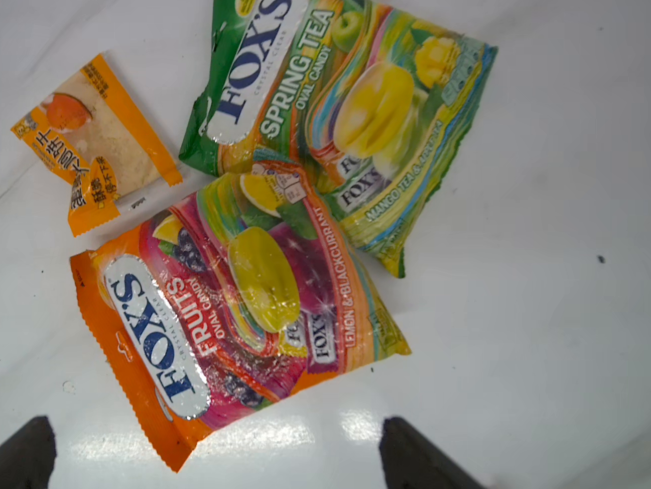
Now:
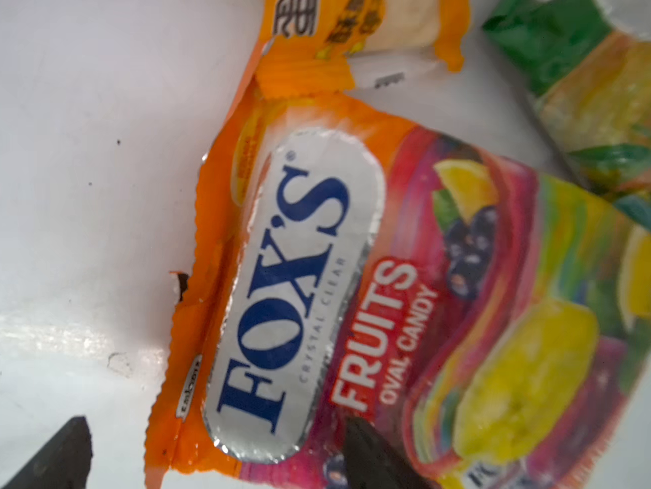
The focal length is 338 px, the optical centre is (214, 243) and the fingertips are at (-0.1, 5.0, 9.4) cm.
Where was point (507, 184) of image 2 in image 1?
[182, 212]
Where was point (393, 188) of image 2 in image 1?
[145, 258]
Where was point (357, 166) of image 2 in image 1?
[129, 263]
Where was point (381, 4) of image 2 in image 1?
[112, 179]
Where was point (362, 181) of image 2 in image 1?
[134, 267]
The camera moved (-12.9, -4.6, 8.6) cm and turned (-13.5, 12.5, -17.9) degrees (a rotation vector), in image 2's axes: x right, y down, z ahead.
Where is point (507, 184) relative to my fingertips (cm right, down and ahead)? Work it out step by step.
Same point in image 1: (182, 212)
Lens distortion: small
With the camera's turn undone = (182, 212) rotated by (13.5, -12.5, 17.9) degrees = (127, 104)
Parallax in x = 127 - 507 = -380 px
Pixels from centre = 127 - 214 = -87 px
Depth = (focal length * move right - pixels from centre * move ahead) / parallax = (338 * (-12.9) - (-87) * 8.6) / (-380) = (-4360.2 - (-748.2)) / (-380) = -3612 / (-380) = 9.5 cm
Right of the camera ~ 8.3 cm
Down from the camera ~ -1.5 cm
From the fingertips = (right, down, depth) - fingertips = (8.3, -1.5, 9.5) - (-0.1, 5.0, 9.4) = (8.4, -6.5, 0.1) cm
Between the fingers? no
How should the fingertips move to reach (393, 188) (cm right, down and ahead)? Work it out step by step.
Same point in image 1: (145, 258)
Lens distortion: small
With the camera's turn undone = (145, 258) rotated by (13.5, -12.5, 17.9) degrees = (73, 140)
Parallax in x = 73 - 393 = -320 px
Pixels from centre = 73 - 214 = -141 px
Depth = (focal length * move right - pixels from centre * move ahead) / parallax = (338 * (-12.9) - (-141) * 8.6) / (-320) = (-4360.2 - (-1212.6)) / (-320) = -3147.6 / (-320) = 9.8 cm
Right of the camera = (x - centre x) * depth / focal length = (393 - 214) * 9.8 / 338 = 5.2 cm
Down from the camera = (y - centre y) * depth / focal length = (188 - 243) * 9.8 / 338 = -1.6 cm
From the fingertips = (right, down, depth) - fingertips = (5.2, -1.6, 9.8) - (-0.1, 5.0, 9.4) = (5.3, -6.6, 0.4) cm
Between the fingers? no
